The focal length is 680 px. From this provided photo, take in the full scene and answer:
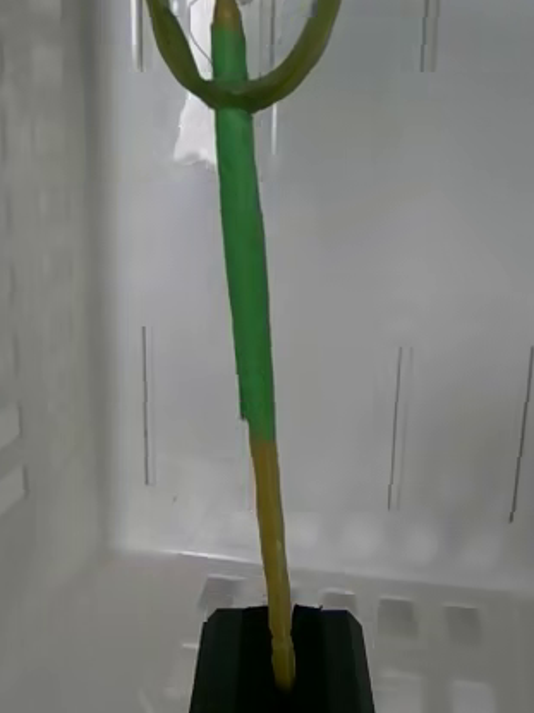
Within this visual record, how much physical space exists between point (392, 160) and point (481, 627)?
19.3 cm

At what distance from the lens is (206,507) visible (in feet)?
1.013

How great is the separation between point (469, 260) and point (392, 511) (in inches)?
4.43

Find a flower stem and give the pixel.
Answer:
(244, 310)

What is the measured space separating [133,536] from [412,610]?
0.420 feet

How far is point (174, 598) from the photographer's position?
0.991 ft

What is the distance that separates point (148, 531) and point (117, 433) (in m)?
0.049

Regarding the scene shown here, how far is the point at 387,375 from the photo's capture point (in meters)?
0.277

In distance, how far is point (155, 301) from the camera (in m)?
0.284

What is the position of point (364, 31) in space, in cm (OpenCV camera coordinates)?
(3.6, -12.1, 24.0)

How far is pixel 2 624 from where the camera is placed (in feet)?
0.854

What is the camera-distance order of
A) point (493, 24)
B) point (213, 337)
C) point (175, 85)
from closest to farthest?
point (493, 24), point (175, 85), point (213, 337)

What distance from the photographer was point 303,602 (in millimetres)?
298

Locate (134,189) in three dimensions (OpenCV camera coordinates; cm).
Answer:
(-5.4, -6.8, 27.2)

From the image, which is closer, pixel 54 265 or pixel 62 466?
pixel 54 265

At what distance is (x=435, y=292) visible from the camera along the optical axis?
0.264 metres

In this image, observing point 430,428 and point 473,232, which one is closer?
point 473,232

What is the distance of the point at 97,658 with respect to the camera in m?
0.271
